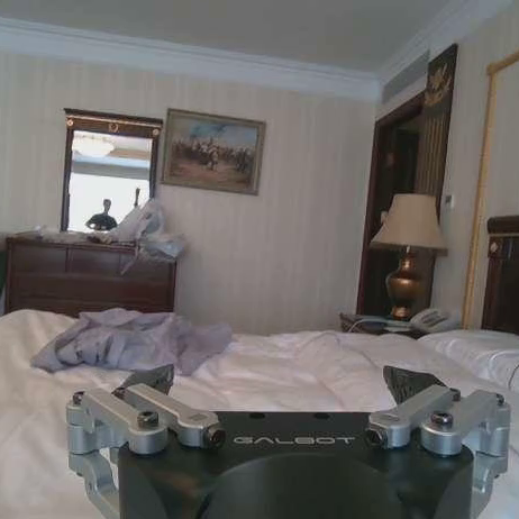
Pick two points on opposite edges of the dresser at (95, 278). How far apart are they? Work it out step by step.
Actual size: about 112.4 cm
Edges: (7, 273), (174, 284)
Apparent size = sqrt((174 - 7)^2 + (284 - 273)^2) = 167 px
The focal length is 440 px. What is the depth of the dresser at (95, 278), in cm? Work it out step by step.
Distance = focal length * actual size / apparent size = 440 * 112.4 / 167 = 296.1 cm
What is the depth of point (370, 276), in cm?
370.2
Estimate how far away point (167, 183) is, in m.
3.55
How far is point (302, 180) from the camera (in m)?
3.71
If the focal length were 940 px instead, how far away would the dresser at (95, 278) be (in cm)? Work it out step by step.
Distance = focal length * actual size / apparent size = 940 * 112.4 / 167 = 632.7 cm
